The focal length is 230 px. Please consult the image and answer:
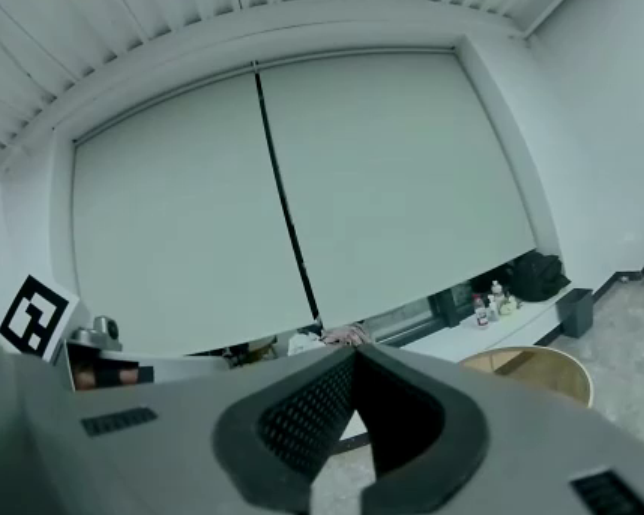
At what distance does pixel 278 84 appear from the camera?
4.496ft

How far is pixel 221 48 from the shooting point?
3.824 feet

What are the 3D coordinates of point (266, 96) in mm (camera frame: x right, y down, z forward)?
(-423, -1109, 1368)

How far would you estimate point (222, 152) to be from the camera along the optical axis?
1356mm

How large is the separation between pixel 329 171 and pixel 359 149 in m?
0.255

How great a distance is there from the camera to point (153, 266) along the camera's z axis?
4.396 ft

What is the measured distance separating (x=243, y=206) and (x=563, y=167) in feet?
8.007

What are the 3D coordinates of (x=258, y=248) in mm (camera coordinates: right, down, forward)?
(-373, -51, 1336)

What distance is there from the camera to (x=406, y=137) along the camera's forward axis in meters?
1.347

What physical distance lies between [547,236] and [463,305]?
2.796 feet

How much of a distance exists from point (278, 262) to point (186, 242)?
1.971ft

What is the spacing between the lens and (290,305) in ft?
4.343

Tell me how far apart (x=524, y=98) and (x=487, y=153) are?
673 mm

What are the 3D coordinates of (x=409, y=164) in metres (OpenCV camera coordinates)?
(0.566, -0.615, 1.341)

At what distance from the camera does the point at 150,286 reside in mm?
1337

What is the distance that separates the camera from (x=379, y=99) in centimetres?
135.7

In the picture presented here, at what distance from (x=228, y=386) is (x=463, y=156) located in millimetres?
1807

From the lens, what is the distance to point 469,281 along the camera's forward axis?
1641 mm
